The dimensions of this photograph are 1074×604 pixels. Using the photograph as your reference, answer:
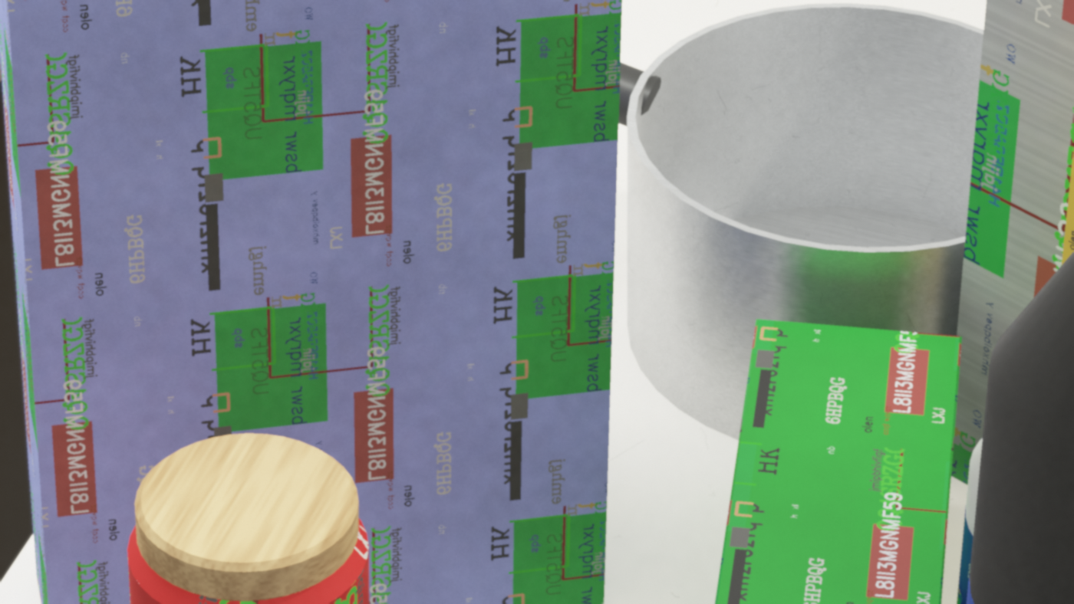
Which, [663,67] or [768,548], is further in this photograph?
[663,67]

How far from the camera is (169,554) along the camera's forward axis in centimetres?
127.8

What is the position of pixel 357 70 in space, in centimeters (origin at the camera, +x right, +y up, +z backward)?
(-5.7, 7.3, -133.8)

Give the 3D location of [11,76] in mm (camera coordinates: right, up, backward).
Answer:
(-164, 70, -1321)

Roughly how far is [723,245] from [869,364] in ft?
0.25

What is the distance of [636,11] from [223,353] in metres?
0.47

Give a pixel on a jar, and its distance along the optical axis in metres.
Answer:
(248, 526), 1.286 metres

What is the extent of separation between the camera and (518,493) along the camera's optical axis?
57.04 inches

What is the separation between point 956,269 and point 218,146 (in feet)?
1.00

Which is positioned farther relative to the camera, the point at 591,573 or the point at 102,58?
the point at 591,573

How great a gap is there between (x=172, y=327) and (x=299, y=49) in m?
0.11

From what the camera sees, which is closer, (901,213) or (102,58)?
(102,58)

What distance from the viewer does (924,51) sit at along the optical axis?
5.375ft

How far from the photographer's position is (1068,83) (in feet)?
4.67

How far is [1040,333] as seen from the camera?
3.895 feet

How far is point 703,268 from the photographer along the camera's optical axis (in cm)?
153.2

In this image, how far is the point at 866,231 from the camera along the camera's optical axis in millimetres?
1671

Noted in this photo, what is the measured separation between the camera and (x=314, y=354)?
1.40 m
